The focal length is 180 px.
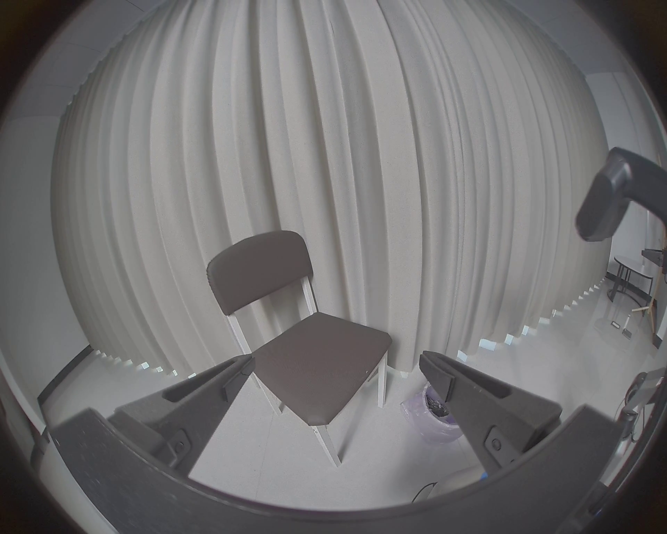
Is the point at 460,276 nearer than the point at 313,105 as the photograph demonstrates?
No

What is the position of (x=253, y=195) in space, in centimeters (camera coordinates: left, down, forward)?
(29.8, -27.6, 63.4)

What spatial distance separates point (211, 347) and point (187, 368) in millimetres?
365

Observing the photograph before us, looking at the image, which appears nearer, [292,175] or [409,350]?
[292,175]

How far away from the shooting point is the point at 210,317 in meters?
0.778

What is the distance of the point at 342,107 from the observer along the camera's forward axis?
1.611 ft

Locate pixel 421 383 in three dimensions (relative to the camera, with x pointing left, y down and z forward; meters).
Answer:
(-0.463, 0.601, 0.771)

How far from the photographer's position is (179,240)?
62.9cm

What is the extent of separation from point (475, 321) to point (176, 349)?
1.686m

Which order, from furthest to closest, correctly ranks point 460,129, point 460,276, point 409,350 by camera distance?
point 409,350 > point 460,276 > point 460,129

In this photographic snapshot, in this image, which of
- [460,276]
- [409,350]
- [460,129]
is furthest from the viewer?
[409,350]

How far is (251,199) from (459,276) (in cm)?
90.4

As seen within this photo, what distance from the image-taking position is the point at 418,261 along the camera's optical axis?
66.0cm

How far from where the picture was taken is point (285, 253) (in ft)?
2.136

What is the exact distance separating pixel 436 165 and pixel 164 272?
1261 mm

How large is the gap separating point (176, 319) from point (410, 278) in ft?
3.781

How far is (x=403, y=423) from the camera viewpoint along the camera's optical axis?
23.18 inches

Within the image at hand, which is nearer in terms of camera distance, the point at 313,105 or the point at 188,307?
the point at 313,105

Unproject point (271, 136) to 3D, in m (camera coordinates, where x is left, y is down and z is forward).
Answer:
(0.240, -0.523, 0.610)

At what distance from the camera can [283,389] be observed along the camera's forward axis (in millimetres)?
419

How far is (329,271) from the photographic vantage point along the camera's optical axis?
738 millimetres

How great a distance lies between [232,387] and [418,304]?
2.531 feet

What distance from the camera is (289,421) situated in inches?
26.38
